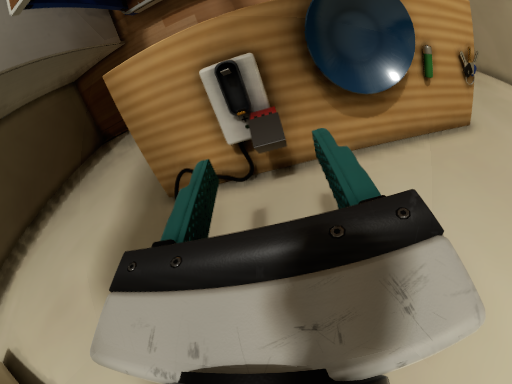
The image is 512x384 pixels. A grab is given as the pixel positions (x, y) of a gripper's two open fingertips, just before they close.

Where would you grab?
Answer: [[244, 138], [291, 125]]

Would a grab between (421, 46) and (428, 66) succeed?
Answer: No

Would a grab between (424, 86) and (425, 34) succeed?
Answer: Yes

